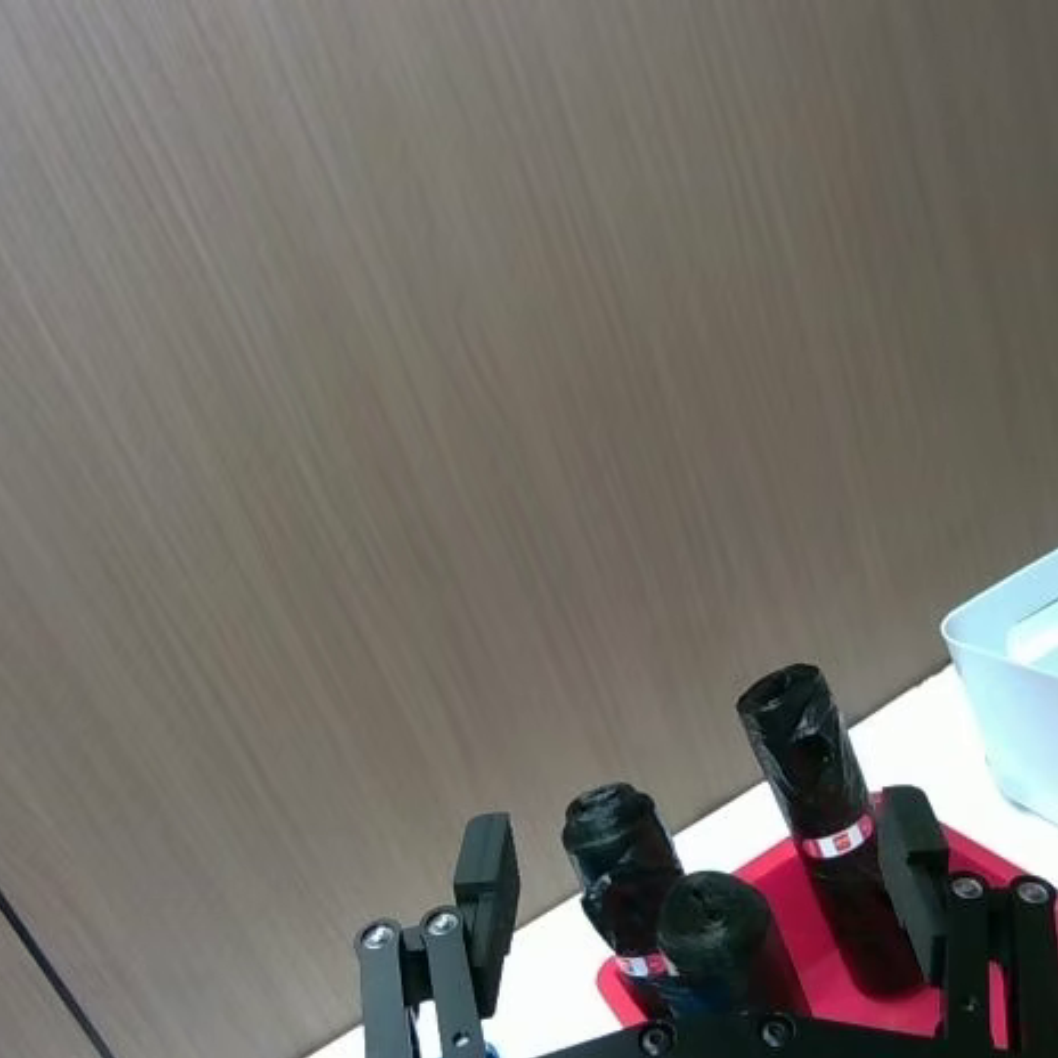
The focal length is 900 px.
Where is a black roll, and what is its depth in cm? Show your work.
Location: (790, 717)
Endpoints: (772, 673), (900, 992)
Size in pixels = sqrt((900 - 772)^2 + (992 - 673)^2) = 344 px
Actual size ≈ 16.3 cm
Distance = focal length * actual size / size in pixels = 900 * 16.3 / 344 = 42.6 cm
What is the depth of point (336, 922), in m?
0.520
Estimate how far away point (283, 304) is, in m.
0.469
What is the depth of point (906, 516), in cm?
66.6
